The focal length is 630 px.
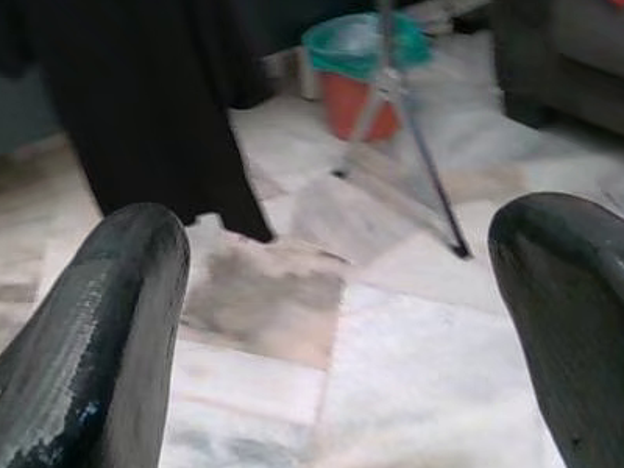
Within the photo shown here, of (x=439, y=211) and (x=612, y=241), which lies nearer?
(x=612, y=241)

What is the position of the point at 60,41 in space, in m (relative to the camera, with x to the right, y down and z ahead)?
(-0.376, -0.288, 0.902)

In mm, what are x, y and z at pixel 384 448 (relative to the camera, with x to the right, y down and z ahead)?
(105, 315, 933)

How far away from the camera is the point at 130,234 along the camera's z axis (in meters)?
0.079

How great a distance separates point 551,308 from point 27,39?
1.024m

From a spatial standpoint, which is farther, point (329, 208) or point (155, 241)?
point (329, 208)

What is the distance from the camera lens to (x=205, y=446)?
37.77 inches

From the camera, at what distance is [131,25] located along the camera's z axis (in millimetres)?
870

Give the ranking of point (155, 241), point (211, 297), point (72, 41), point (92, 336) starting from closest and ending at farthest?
1. point (92, 336)
2. point (155, 241)
3. point (72, 41)
4. point (211, 297)

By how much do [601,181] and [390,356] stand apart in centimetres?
65.4

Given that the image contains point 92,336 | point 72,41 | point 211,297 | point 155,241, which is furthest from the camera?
point 211,297

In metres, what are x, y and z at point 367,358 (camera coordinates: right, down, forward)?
(0.091, 0.209, 1.072)

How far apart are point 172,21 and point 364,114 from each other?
56.3cm

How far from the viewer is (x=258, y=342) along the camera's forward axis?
1125mm

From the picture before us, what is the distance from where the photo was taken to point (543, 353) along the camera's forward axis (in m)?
0.093

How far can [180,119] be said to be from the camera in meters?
0.955

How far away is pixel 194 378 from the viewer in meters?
1.071

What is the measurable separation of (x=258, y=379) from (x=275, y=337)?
0.321 feet

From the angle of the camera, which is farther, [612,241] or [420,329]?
[420,329]

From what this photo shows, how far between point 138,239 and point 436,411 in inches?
37.89

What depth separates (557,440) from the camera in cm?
9.3

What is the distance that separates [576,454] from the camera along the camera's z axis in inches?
3.42

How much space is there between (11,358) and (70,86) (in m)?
0.980
